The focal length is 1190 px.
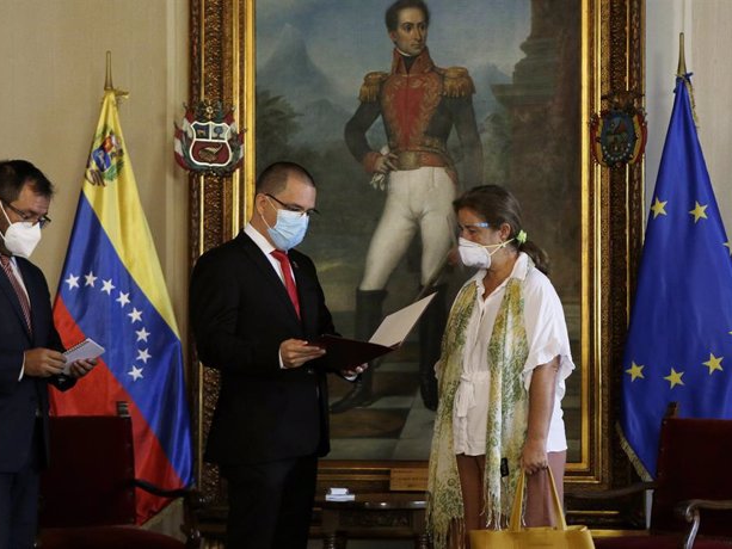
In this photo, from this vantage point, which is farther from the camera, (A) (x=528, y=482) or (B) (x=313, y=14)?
(B) (x=313, y=14)

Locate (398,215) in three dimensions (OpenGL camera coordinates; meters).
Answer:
(0.17, 0.31, -6.30)

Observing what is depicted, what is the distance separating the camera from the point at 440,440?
4864 mm

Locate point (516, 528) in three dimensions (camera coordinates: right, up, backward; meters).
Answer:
(0.52, -0.89, -4.13)

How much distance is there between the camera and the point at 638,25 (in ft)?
20.5

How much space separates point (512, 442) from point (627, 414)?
59.3 inches

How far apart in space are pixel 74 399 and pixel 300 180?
74.5 inches

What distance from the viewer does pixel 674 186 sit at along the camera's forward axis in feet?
19.7

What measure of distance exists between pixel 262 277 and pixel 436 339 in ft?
5.54

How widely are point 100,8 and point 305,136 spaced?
1331 mm

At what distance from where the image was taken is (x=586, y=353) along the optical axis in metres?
6.22

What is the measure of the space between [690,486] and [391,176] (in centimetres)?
221

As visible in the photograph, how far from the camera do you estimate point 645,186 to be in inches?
247

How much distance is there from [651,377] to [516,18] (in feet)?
6.69

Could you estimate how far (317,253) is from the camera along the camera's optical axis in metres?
6.36

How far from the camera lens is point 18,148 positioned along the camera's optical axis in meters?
6.46

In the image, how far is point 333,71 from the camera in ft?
21.0

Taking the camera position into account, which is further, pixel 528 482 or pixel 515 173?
pixel 515 173

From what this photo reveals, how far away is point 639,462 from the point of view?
19.3ft

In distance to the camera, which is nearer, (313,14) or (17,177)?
(17,177)

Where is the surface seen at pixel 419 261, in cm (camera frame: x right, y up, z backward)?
(28, 7, -628)
